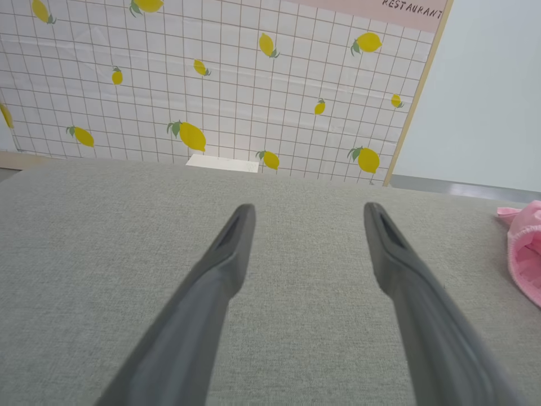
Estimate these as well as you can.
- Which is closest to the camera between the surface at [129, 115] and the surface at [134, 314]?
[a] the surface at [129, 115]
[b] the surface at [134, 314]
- [b]
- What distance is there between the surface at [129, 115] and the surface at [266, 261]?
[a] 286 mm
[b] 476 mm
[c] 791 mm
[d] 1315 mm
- [c]
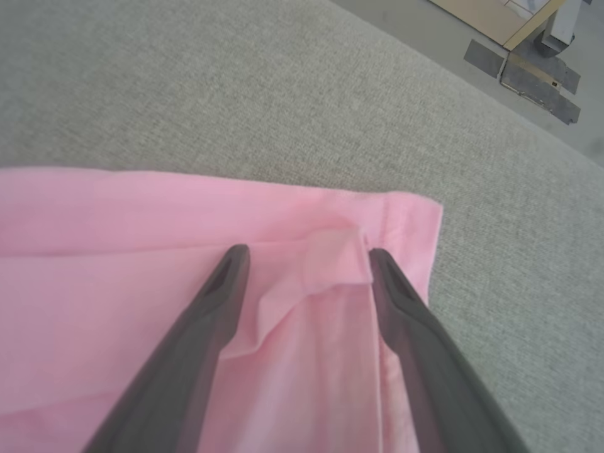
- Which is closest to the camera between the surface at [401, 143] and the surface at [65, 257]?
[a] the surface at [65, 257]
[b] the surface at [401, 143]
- [a]
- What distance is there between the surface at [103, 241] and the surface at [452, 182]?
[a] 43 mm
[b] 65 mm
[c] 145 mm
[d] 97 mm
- [c]
